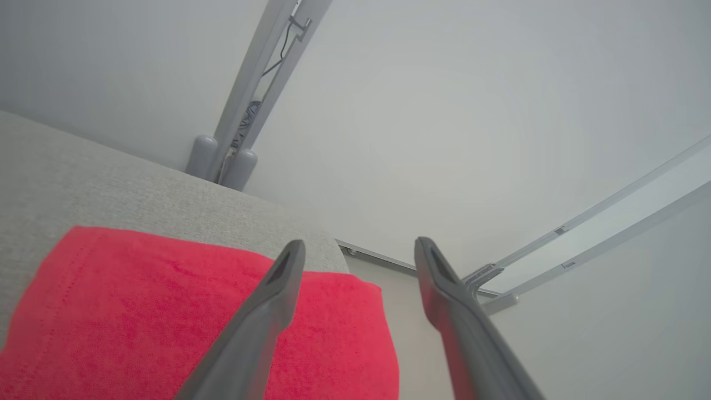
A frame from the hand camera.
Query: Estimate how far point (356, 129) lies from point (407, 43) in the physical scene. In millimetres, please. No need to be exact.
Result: My estimate is 178 mm.
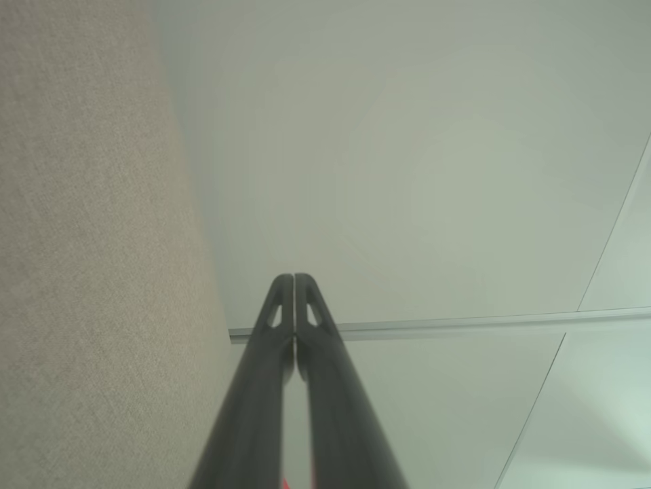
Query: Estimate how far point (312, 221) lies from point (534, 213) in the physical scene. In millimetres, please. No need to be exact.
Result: My estimate is 506 mm.
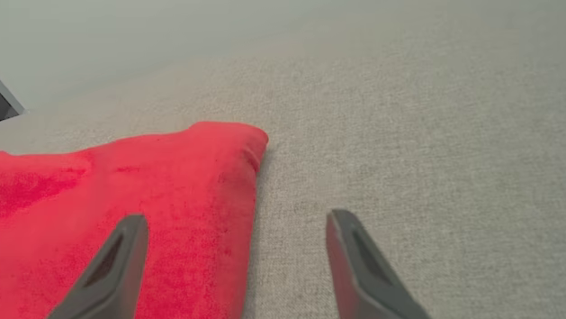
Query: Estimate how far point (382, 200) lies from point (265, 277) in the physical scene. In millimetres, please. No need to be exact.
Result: My estimate is 63 mm.
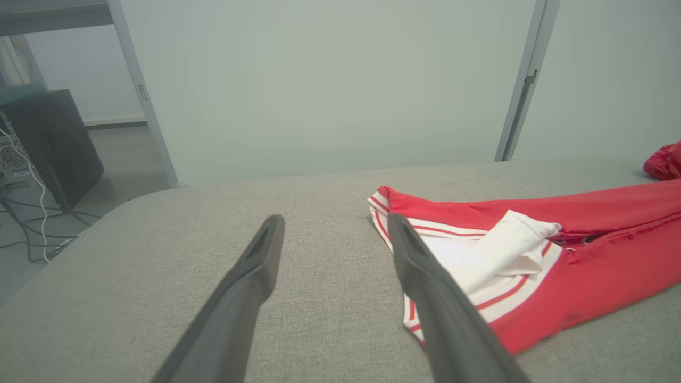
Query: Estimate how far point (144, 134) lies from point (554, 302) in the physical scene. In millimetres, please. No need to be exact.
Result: My estimate is 2735 mm.
